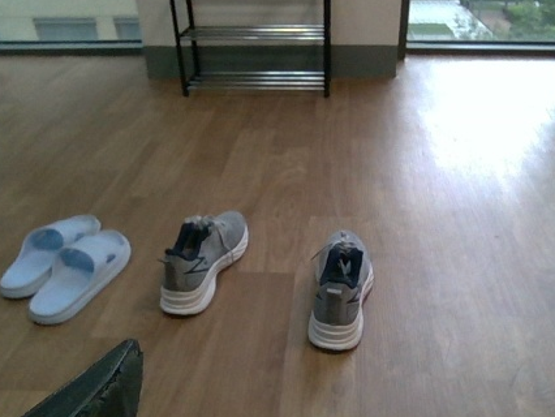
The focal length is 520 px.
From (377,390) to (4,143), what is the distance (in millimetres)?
1279

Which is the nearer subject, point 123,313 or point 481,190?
point 123,313

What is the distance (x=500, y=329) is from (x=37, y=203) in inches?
39.32

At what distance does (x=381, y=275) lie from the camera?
908 millimetres

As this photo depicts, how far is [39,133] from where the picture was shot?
1.561 metres

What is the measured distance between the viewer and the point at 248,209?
1.130m

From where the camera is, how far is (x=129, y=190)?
4.045 feet

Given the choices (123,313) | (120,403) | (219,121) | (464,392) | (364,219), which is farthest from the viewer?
(219,121)

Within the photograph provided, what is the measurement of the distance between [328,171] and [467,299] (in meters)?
0.533

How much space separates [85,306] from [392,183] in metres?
0.712

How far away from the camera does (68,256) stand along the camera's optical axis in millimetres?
943

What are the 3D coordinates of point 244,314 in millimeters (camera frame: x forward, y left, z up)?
(842, 53, -173)

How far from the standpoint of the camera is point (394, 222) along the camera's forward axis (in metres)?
1.060

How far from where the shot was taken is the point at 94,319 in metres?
0.856

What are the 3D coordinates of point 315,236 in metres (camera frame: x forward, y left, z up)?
(1.026, -0.077, -0.056)

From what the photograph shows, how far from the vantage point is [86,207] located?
1.171 meters

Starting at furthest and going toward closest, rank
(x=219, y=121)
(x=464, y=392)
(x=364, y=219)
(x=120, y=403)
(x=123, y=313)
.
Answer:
(x=219, y=121) > (x=364, y=219) > (x=123, y=313) > (x=464, y=392) > (x=120, y=403)

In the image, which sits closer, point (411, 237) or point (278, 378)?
point (278, 378)

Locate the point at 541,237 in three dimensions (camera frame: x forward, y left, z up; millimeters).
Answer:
(982, -519, -57)

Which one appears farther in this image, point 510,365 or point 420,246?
point 420,246

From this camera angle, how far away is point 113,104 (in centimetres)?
175.4

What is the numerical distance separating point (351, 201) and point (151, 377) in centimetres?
59.0

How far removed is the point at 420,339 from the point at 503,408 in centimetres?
15.8
